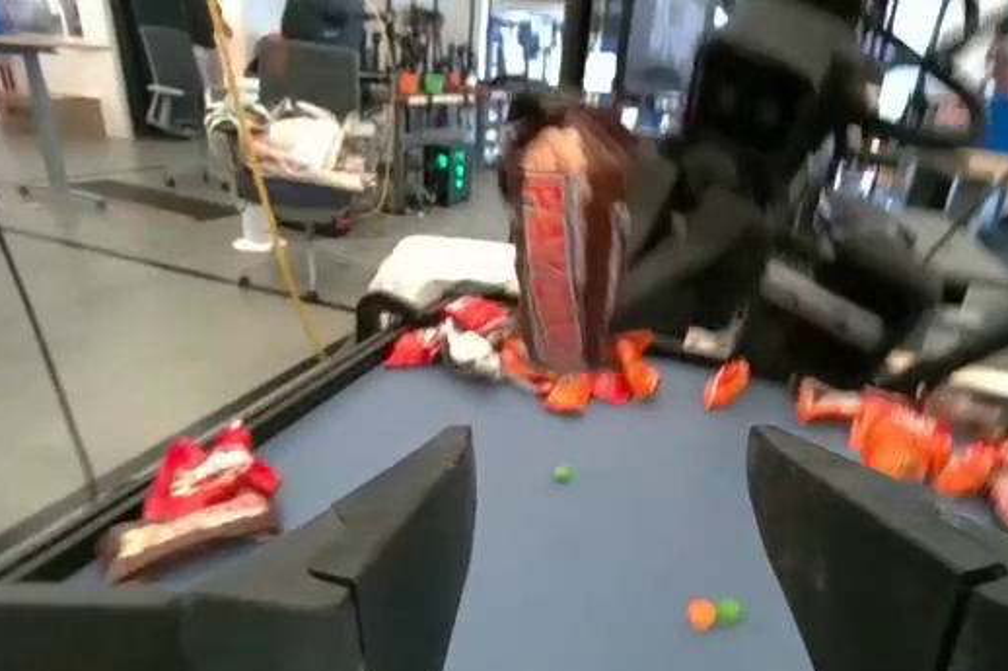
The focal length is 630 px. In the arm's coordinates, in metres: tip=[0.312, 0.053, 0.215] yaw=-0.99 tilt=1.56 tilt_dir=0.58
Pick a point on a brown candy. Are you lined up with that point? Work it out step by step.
Brown candy: at (141, 545)
Spot straight below the gripper: below the image
Error right in the image ≈ -0.222 m
Error up in the image ≈ 0.192 m
Image right, in the arm's axes = (cos(yaw), sin(yaw)) = (cos(-0.99), sin(-0.99)) = (0.549, -0.836)
Image up, in the arm's axes = (-sin(yaw), cos(yaw)) = (0.836, 0.549)
Move = error right * image right + error up * image up = -0.222 * (0.549, -0.836) + 0.192 * (0.836, 0.549) = (0.039, 0.291) m
Target = tip + move = (0.312, 0.053) + (0.039, 0.291) = (0.351, 0.344) m
Length of the move = sqrt(0.039^2 + 0.291^2) = 0.294 m
Lined up (within 0.02 m)? 0.294 >= 0.02, so no
